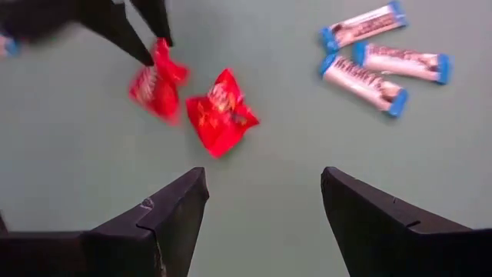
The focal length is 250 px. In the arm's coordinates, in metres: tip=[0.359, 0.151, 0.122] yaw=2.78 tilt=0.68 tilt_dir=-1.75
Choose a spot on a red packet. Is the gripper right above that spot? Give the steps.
Red packet: pixel (223, 118)
Going straight down, the gripper lands at: (277, 201)
Error right in the image ≈ -0.050 m
Error up in the image ≈ 0.078 m
Image right, in the arm's axes = (cos(yaw), sin(yaw)) = (cos(2.78), sin(2.78)) = (-0.935, 0.354)
Image up, in the arm's axes = (-sin(yaw), cos(yaw)) = (-0.354, -0.935)
Move = error right × image right + error up × image up = -0.050 × (-0.935, 0.354) + 0.078 × (-0.354, -0.935) = (0.019, -0.091) m
Goal = tip + move = (0.359, 0.151) + (0.019, -0.091) = (0.378, 0.060) m
Length of the move = √(0.019² + (-0.091)²) = 0.093 m
Lined up (within 0.02 m)? 0.093 ≥ 0.02, so no
